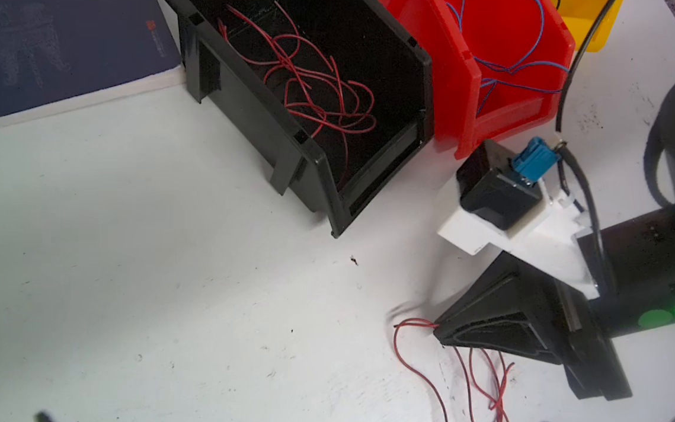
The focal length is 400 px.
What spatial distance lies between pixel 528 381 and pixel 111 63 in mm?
388

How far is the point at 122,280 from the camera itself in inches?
10.01

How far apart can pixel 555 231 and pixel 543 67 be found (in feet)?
0.69

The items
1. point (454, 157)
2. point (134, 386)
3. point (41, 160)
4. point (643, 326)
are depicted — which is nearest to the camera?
point (643, 326)

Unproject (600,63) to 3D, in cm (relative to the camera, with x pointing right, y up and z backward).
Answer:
(30.7, 16.2, -47.0)

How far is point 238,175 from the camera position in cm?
29.7

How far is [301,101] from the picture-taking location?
0.33 meters

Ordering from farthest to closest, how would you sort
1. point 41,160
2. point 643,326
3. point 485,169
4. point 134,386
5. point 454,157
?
point 454,157, point 41,160, point 134,386, point 643,326, point 485,169

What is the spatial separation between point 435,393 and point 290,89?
0.25 metres

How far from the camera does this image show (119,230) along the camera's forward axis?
0.26 m

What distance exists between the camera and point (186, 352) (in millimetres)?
253

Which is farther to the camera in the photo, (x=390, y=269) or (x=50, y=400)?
(x=390, y=269)

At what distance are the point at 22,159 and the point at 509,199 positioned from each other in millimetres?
294

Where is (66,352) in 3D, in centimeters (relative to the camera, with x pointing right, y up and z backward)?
(-16.0, -7.9, -23.4)

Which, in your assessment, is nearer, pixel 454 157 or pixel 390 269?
pixel 390 269

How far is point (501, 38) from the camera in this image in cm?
38.0

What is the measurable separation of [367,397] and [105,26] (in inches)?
12.16

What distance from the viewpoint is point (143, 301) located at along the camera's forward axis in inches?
10.01

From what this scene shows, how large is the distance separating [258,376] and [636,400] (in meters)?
0.33

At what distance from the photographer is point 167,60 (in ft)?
0.95

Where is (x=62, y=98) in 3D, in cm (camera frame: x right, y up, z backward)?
(-18.3, 7.0, -26.6)

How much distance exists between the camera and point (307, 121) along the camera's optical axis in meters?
0.32
